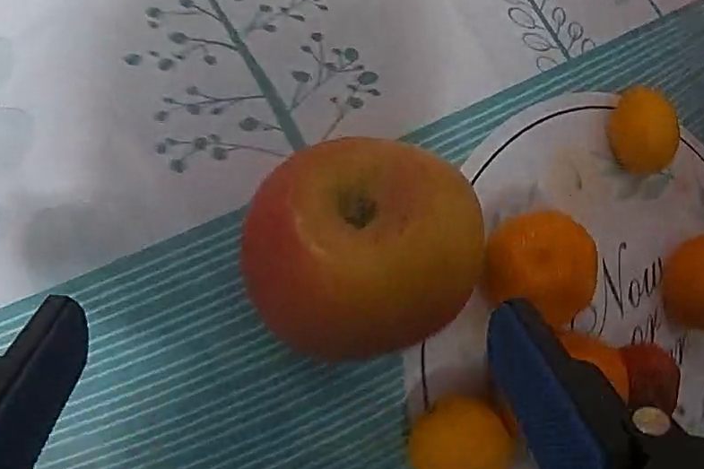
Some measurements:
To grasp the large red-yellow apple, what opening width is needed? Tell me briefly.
That'd be about 0.062 m.

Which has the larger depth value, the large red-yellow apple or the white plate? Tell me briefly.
That's the white plate.

